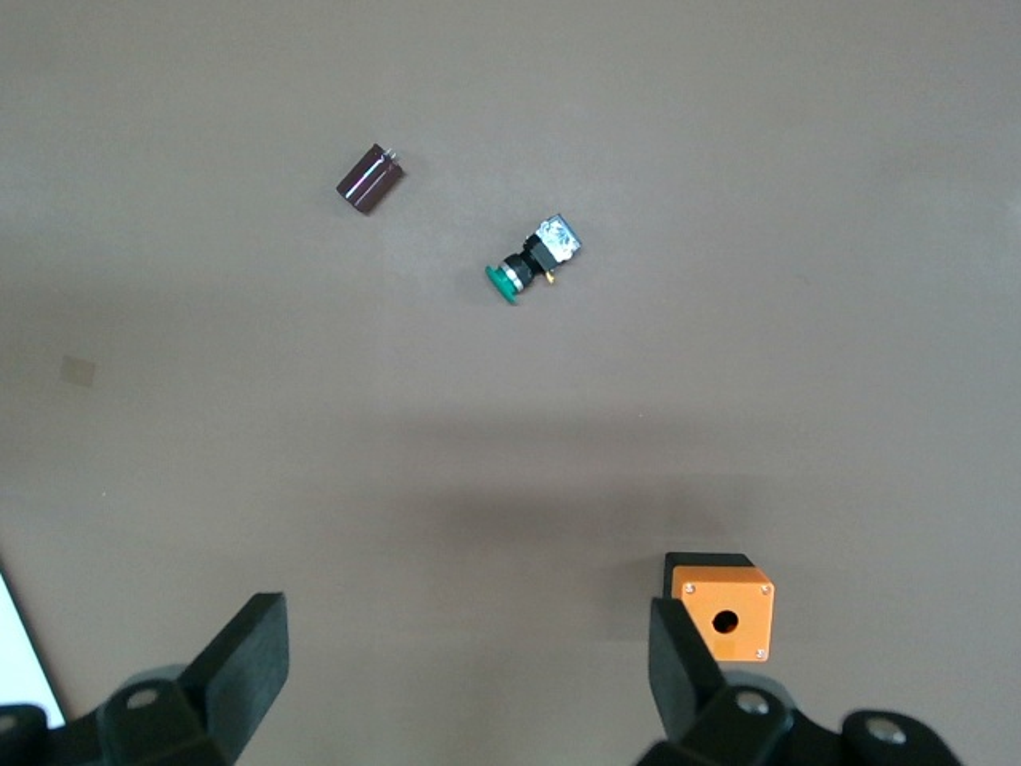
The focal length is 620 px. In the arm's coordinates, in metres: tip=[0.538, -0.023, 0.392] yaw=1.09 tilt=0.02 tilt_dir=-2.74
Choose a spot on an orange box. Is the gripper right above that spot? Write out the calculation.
Orange box: pixel (721, 608)
Where the gripper would land: (505, 406)
Offset right in the picture: about 0.183 m
Offset up in the picture: about -0.169 m
Picture right, in the arm's axes = (cos(yaw), sin(yaw)) = (cos(1.09), sin(1.09)) = (0.462, 0.887)
Picture up, in the arm's axes = (-sin(yaw), cos(yaw)) = (-0.887, 0.462)
Move = offset right * picture right + offset up * picture up = 0.183 * (0.462, 0.887) + (-0.169) * (-0.887, 0.462) = (0.234, 0.084) m
Target = tip + move = (0.538, -0.023) + (0.234, 0.084) = (0.772, 0.061) m
Distance to move = sqrt(0.234^2 + 0.084^2) = 0.249 m
Lined up (within 0.02 m)? 0.249 >= 0.02, so no
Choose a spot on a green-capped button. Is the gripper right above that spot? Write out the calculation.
Green-capped button: pixel (532, 264)
Where the gripper would land: (505, 406)
Offset right in the picture: about 0.025 m
Offset up in the picture: about 0.123 m
Picture right, in the arm's axes = (cos(yaw), sin(yaw)) = (cos(1.09), sin(1.09)) = (0.462, 0.887)
Picture up, in the arm's axes = (-sin(yaw), cos(yaw)) = (-0.887, 0.462)
Move = offset right * picture right + offset up * picture up = 0.025 * (0.462, 0.887) + 0.123 * (-0.887, 0.462) = (-0.098, 0.079) m
Target = tip + move = (0.538, -0.023) + (-0.098, 0.079) = (0.440, 0.056) m
Distance to move = sqrt((-0.098)^2 + 0.079^2) = 0.126 m
Lined up (within 0.02 m)? 0.126 >= 0.02, so no
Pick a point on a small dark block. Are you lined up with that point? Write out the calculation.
Small dark block: pixel (369, 176)
Where the gripper would land: (505, 406)
Offset right in the picture: about -0.109 m
Offset up in the picture: about 0.196 m
Picture right, in the arm's axes = (cos(yaw), sin(yaw)) = (cos(1.09), sin(1.09)) = (0.462, 0.887)
Picture up, in the arm's axes = (-sin(yaw), cos(yaw)) = (-0.887, 0.462)
Move = offset right * picture right + offset up * picture up = -0.109 * (0.462, 0.887) + 0.196 * (-0.887, 0.462) = (-0.224, -0.006) m
Target = tip + move = (0.538, -0.023) + (-0.224, -0.006) = (0.314, -0.029) m
Distance to move = sqrt((-0.224)^2 + (-0.006)^2) = 0.224 m
Lined up (within 0.02 m)? 0.224 >= 0.02, so no
